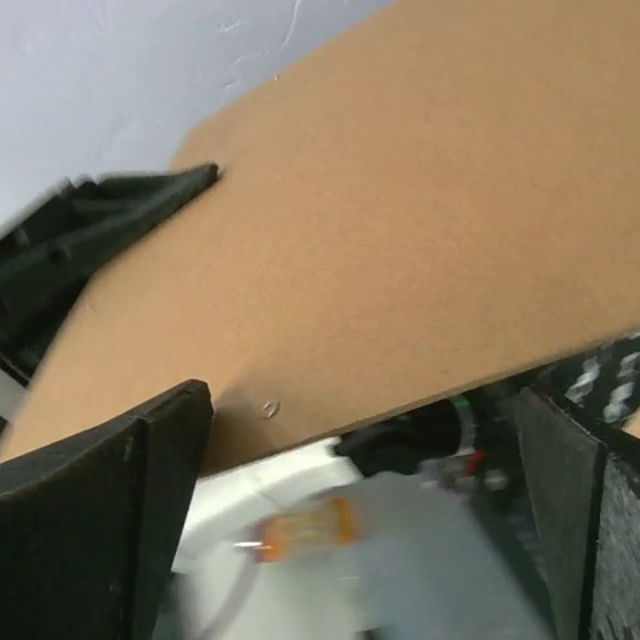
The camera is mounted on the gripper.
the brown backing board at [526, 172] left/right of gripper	right
